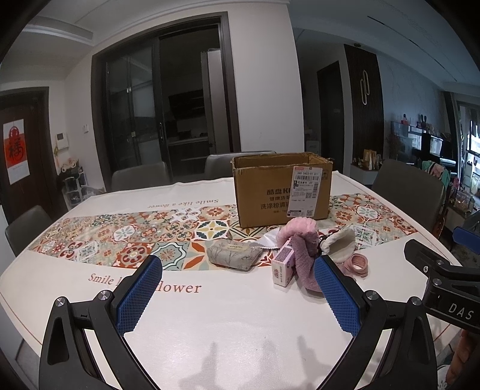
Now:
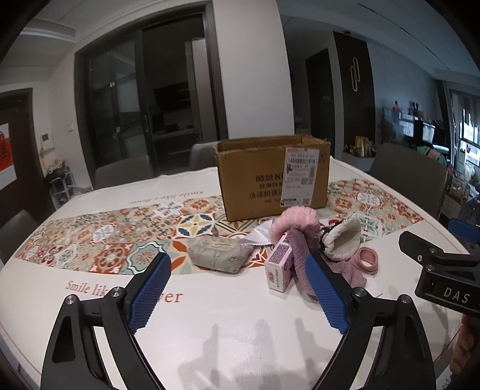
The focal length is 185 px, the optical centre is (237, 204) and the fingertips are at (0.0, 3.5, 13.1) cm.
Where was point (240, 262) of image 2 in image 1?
[251, 261]
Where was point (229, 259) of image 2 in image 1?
[242, 258]
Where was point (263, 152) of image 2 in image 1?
[274, 169]
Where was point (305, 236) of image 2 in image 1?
[305, 242]
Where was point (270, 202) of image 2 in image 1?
[278, 212]
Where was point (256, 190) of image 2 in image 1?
[266, 202]
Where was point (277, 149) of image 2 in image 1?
[285, 167]
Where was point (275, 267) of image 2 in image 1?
[280, 265]
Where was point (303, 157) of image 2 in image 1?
[308, 174]
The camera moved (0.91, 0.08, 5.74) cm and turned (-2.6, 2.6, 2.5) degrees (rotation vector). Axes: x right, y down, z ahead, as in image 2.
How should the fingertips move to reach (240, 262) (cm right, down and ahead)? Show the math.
In image 1: (251, 261)
Lens distortion: too large to triangulate
Depth: about 26.0 cm
Right of the camera: about 0.4 cm
Down from the camera: about 8.4 cm
Offset = (right, down, depth) - fingertips = (0.4, 8.4, 26.0) - (0.0, 3.5, 13.1) = (0.4, 4.9, 12.9) cm
Between the fingers? no
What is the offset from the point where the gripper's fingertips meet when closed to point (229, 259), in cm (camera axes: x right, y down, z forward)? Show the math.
In image 1: (242, 258)
Lens distortion: small
With the camera's turn undone = (242, 258) rotated by (2.6, -2.6, -2.5) degrees = (236, 249)
Parallax in y = 249 - 259 = -10 px
Pixels from centre = 249 - 204 = 45 px
Depth = (focal length * move down - pixels from centre * move ahead) / parallax = (185 * 0.08 - 45 * 5.74) / (-10) = (14.8 - 258.3) / (-10) = -243.5 / (-10) = 24.4 cm
Right of the camera: about -1.2 cm
Down from the camera: about 7.4 cm
Offset = (right, down, depth) - fingertips = (-1.2, 7.4, 24.4) - (0.0, 3.5, 13.1) = (-1.2, 3.9, 11.3) cm
Between the fingers? no
